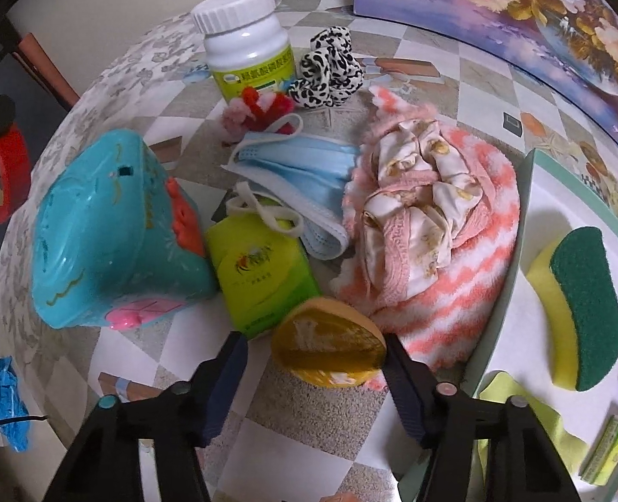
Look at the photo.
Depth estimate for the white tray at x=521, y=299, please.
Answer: 12.0 cm
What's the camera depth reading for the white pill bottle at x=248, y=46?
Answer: 11.9 cm
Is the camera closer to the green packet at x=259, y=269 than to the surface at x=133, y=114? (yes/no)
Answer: yes
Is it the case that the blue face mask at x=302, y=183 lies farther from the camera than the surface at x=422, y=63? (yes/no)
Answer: no
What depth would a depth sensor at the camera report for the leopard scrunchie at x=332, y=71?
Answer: 14.4 cm
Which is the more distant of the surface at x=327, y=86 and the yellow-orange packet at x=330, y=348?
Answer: the surface at x=327, y=86
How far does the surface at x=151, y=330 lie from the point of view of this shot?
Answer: 14.6 cm
